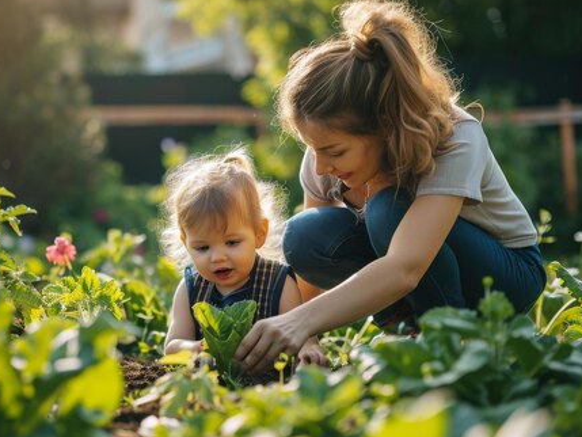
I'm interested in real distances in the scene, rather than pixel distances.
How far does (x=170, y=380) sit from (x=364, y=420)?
412mm

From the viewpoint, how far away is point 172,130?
10986 millimetres

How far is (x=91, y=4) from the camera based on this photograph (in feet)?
81.3

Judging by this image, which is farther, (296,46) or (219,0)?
(219,0)

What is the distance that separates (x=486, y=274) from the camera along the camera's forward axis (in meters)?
2.63

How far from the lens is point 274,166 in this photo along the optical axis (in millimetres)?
8189

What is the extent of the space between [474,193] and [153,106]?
31.3ft

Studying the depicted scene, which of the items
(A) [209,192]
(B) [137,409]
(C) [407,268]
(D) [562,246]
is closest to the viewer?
(B) [137,409]

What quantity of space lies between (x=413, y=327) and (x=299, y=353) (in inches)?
35.0

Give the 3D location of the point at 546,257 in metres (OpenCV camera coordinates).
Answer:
(1.77, 0.27, 6.72)

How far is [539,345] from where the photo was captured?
65.3 inches

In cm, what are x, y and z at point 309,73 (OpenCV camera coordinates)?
(5, -36, 243)

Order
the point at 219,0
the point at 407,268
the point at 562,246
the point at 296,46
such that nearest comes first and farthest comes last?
the point at 407,268 < the point at 562,246 < the point at 296,46 < the point at 219,0

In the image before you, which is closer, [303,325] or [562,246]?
[303,325]

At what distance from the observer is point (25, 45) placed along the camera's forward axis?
8077 mm

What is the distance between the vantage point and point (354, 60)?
2411 mm

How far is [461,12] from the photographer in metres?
12.6

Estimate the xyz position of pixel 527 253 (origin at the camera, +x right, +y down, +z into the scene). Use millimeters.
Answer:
(678, 99, 2785)

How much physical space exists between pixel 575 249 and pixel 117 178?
14.1ft

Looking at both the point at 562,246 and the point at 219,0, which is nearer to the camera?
the point at 562,246

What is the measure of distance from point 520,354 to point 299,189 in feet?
21.6

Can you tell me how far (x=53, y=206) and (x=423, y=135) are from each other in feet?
19.1

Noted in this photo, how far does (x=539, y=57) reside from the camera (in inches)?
460
